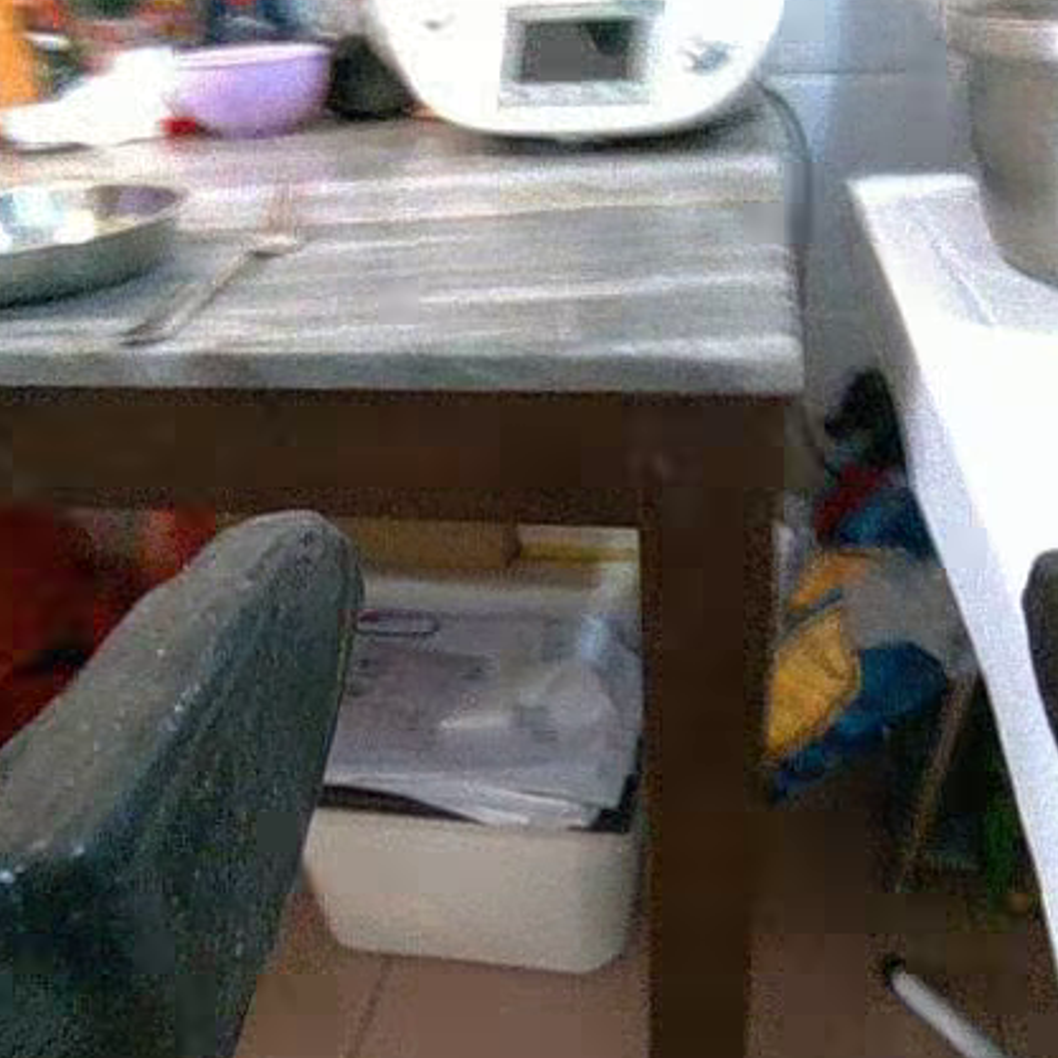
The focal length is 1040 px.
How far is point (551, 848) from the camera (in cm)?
89.4
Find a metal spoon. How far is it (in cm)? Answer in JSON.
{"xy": [280, 237], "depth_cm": 56.8}
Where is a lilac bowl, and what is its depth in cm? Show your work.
Location: (239, 90)
Opposite edges: (176, 90), (326, 90)
Size in the image = 326 - 176 = 150 px
Real size ~ 12.4 cm
Depth = focal length * real size / size in the image = 1040 * 12.4 / 150 = 86.0 cm
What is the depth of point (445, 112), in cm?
75.1
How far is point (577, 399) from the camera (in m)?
0.414
